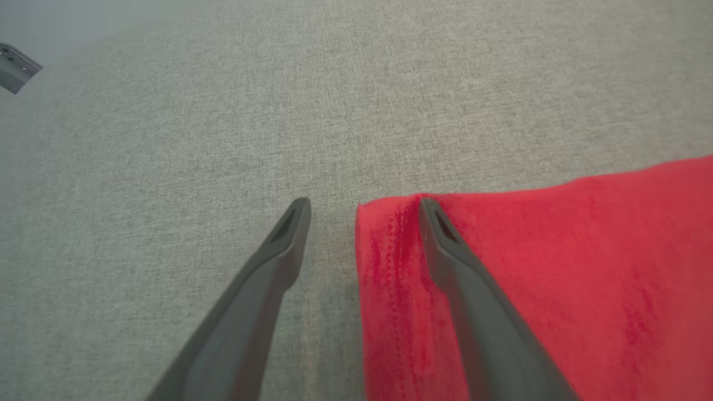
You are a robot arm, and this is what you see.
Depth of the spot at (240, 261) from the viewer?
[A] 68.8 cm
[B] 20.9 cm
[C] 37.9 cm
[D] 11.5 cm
D
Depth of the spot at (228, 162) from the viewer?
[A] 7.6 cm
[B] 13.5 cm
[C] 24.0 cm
B
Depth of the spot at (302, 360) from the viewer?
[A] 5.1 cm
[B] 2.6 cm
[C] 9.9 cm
C
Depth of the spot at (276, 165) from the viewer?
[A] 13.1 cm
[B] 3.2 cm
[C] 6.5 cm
A
